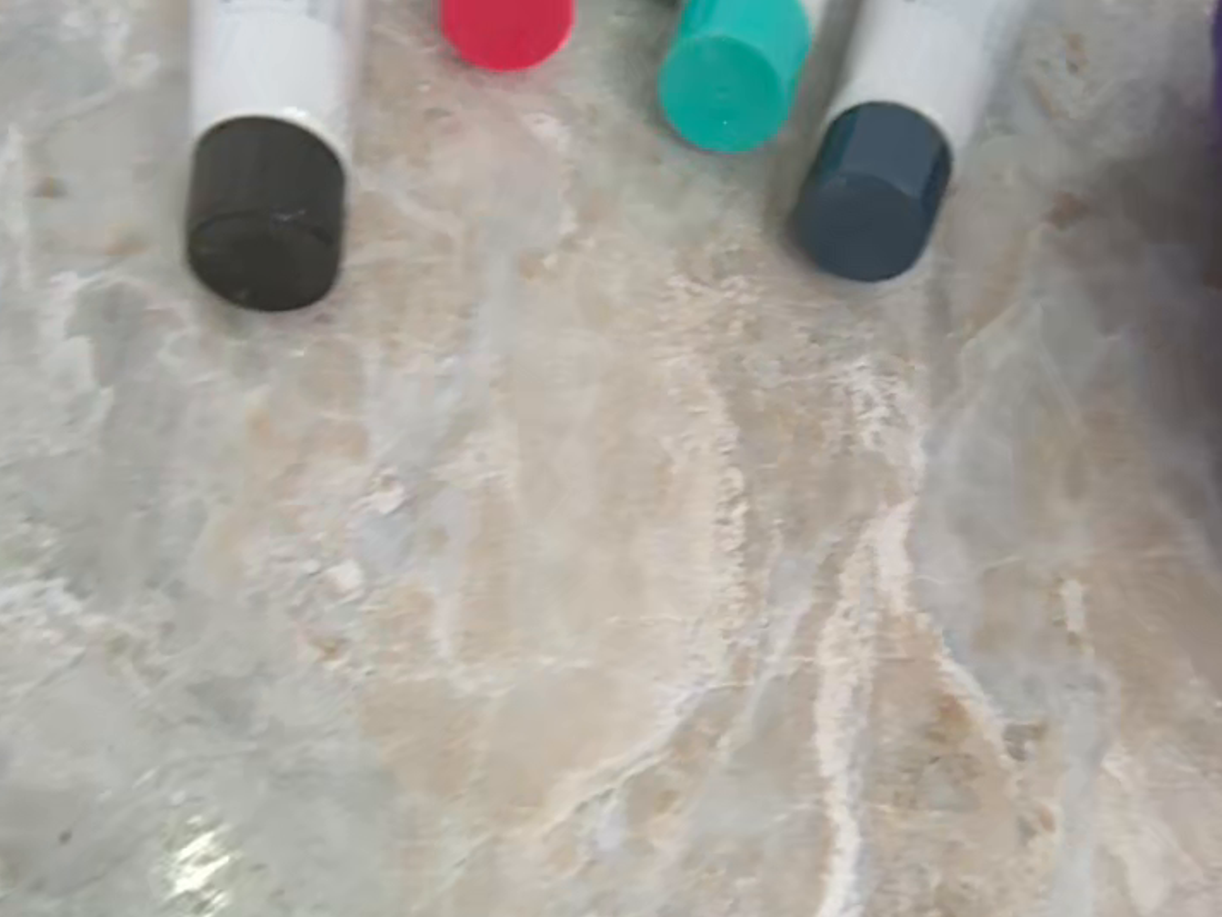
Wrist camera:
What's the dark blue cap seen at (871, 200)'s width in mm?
around 25 mm

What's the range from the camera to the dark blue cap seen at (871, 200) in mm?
around 222 mm

